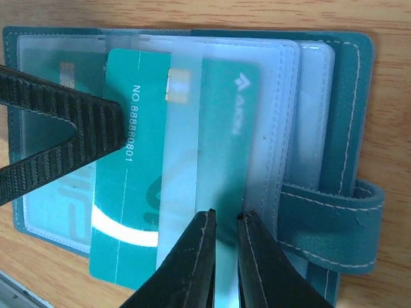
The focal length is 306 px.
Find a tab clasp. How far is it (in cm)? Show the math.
Location: (331, 227)
Endpoints: (277, 218), (380, 230)
Size in the image = sqrt((380 - 277)^2 + (230 - 218)^2) = 104 px
Real size: about 2.7 cm
Distance from the camera = focal length * real size / size in the image = 306 * 2.7 / 104 = 7.9 cm
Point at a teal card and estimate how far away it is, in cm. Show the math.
Location: (134, 192)
Endpoints: (120, 285), (137, 51)
Size in the image = sqrt((137 - 120)^2 + (285 - 51)^2) = 235 px
Real size: about 9.0 cm
Distance from the camera = focal length * real size / size in the image = 306 * 9.0 / 235 = 11.7 cm
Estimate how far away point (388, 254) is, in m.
0.089
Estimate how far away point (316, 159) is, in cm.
8.6
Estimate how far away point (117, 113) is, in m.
0.102
